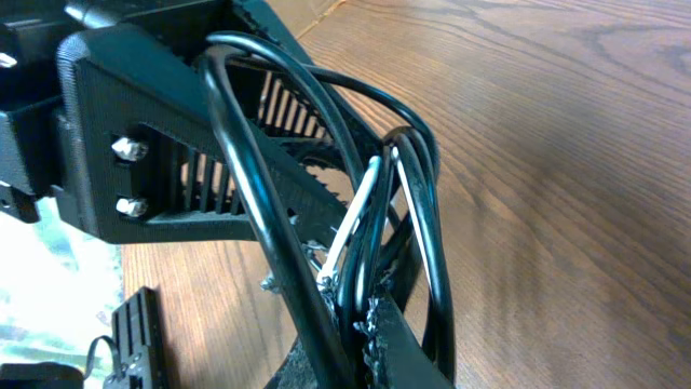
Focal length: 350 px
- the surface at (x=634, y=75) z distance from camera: 13.9 inches
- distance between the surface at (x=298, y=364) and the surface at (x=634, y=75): 17.6 inches
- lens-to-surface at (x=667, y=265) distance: 10.0 inches
